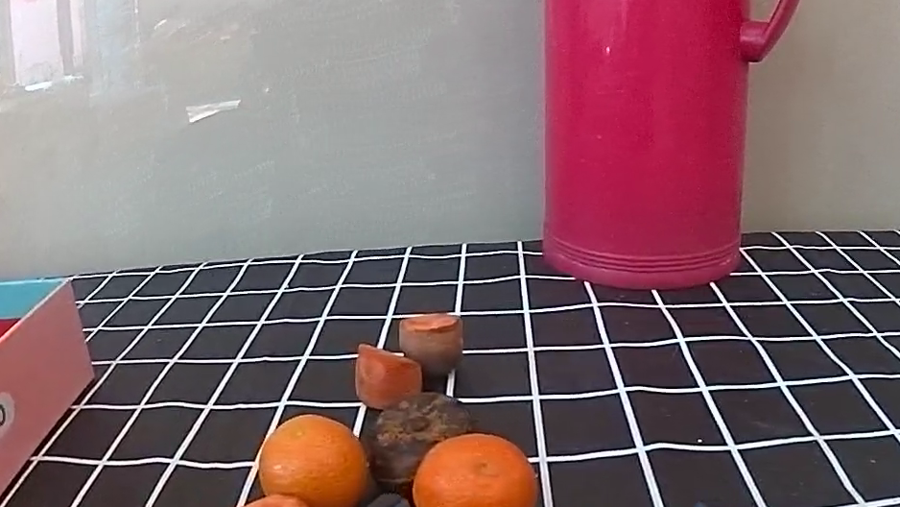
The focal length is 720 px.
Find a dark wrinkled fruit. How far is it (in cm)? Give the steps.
Pixel: (417, 423)
Edge pixels: (373, 476), (449, 397)
Span in pixels = √((449 - 373)² + (476 - 397)²) = 110 px
True span ≈ 4.0 cm
Distance from the camera = focal length × true span / span in pixels = 720 × 4.0 / 110 = 26.2 cm
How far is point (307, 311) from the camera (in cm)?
40.1
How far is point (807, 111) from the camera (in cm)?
51.1
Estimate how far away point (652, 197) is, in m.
0.410
